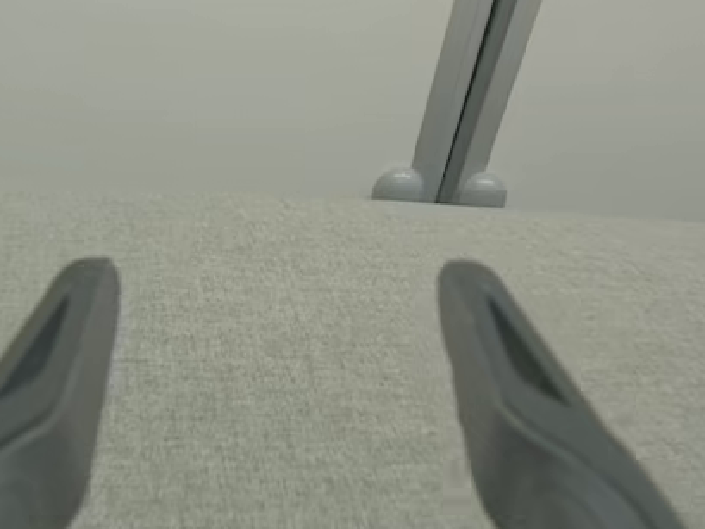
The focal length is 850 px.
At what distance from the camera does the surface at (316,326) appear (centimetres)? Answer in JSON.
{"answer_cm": 25.2}
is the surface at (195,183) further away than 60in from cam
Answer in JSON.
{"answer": false}
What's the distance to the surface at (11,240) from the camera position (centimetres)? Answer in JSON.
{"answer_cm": 26.9}
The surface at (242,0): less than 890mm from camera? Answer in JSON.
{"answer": true}
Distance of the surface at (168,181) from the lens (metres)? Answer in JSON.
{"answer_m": 0.629}
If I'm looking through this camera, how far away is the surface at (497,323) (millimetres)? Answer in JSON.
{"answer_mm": 91}
